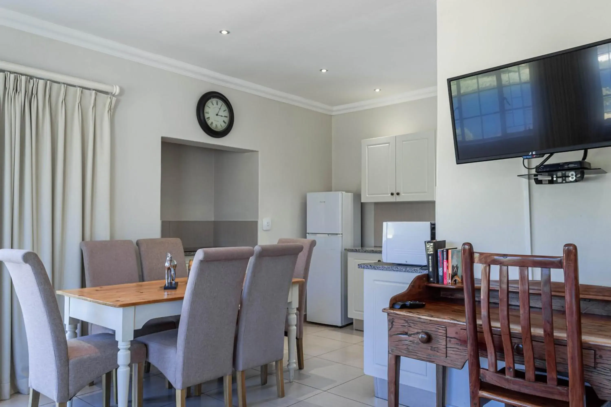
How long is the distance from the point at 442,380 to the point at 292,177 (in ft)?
10.3

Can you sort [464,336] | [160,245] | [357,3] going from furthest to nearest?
[160,245], [357,3], [464,336]

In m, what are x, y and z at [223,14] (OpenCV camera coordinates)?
(-0.57, -1.31, 3.25)

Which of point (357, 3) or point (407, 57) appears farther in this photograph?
point (407, 57)

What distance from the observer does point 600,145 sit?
212 cm

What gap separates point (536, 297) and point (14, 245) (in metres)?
3.24

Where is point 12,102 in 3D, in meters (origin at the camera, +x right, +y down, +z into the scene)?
(-1.99, -0.68, 3.17)

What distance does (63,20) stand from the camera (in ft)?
10.9

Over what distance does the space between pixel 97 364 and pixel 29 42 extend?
92.9 inches

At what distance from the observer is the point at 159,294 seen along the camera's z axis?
272 centimetres

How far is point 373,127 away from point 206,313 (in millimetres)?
3605

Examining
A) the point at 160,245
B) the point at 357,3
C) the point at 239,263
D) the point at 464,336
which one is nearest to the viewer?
the point at 464,336

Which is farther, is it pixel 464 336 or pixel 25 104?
pixel 25 104

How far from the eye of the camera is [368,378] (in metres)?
3.43

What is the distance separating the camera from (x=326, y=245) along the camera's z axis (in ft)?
16.9

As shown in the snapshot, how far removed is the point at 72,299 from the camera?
2.75 meters

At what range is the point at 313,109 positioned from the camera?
18.5 ft

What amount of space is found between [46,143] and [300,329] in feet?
7.59

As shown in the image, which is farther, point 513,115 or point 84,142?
point 84,142

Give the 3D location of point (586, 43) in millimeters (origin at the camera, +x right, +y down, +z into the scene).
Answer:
(1481, -846, 2465)

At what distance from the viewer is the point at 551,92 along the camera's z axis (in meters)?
2.25

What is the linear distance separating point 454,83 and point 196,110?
2.56 meters

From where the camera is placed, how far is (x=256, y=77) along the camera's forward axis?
4.66 m
